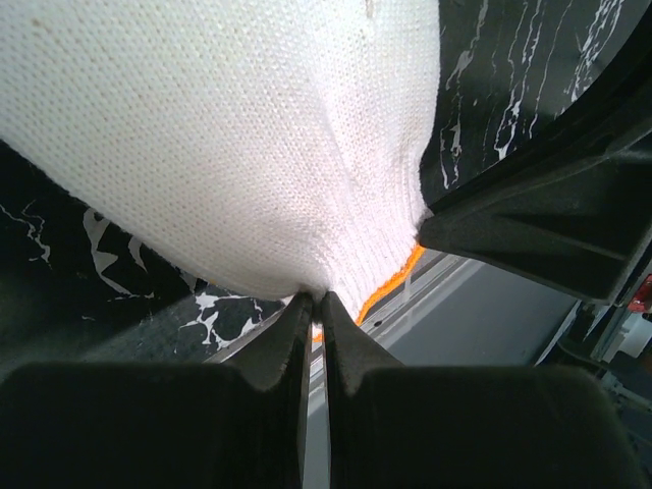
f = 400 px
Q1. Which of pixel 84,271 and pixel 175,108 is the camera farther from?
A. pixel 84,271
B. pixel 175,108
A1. A. pixel 84,271

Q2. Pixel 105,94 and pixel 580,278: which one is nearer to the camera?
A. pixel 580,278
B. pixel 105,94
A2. B. pixel 105,94

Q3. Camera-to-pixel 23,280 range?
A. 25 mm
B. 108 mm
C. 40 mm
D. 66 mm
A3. B. 108 mm

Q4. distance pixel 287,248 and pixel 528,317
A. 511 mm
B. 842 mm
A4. A. 511 mm

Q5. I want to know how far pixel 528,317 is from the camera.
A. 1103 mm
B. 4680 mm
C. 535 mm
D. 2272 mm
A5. C. 535 mm

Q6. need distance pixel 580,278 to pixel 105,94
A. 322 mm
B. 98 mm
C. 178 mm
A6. C. 178 mm

